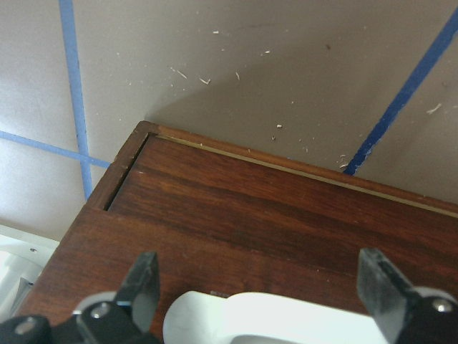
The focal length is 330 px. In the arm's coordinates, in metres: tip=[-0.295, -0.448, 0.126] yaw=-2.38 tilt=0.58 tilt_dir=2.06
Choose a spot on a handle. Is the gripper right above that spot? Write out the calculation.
Handle: pixel (272, 319)
Where the gripper would land: (282, 104)
Gap right in the picture ≈ 0.010 m, ignoring height (the point only appears left of the landing spot because of the viewpoint)
Gap up in the picture ≈ -0.050 m
Picture right, in the arm's axes = (cos(yaw), sin(yaw)) = (cos(-2.38), sin(-2.38)) = (-0.724, -0.690)
Picture up, in the arm's axes = (-sin(yaw), cos(yaw)) = (0.690, -0.724)
Move = gap right × picture right + gap up × picture up = 0.010 × (-0.724, -0.690) + (-0.050) × (0.690, -0.724) = (-0.042, 0.029) m
New position = tip + move = (-0.295, -0.448) + (-0.042, 0.029) = (-0.337, -0.419) m
Length of the move = √((-0.042)² + 0.029²) = 0.051 m
Lined up (within 0.02 m)? 0.051 ≥ 0.02, so no
